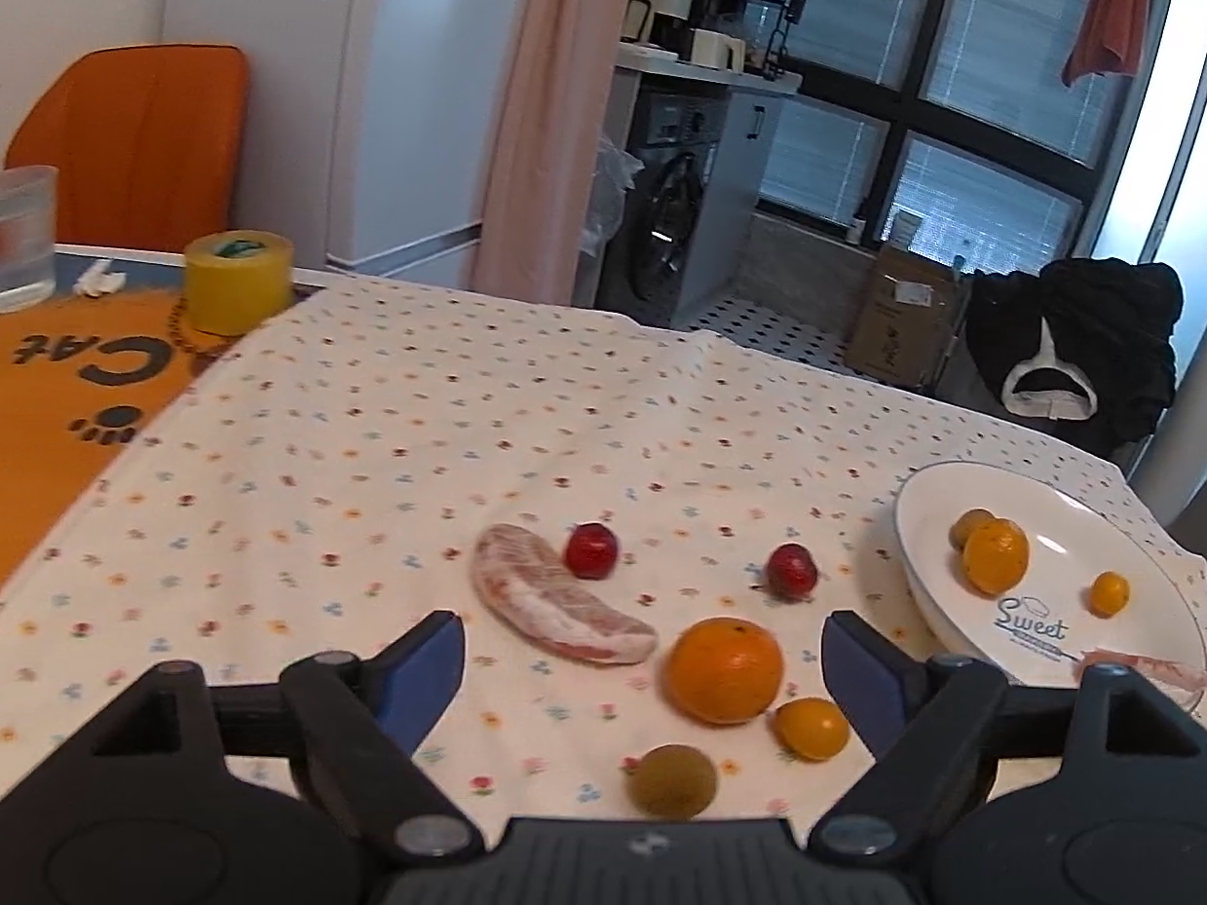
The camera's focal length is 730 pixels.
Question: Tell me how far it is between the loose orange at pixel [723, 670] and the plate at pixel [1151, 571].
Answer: 30.9 centimeters

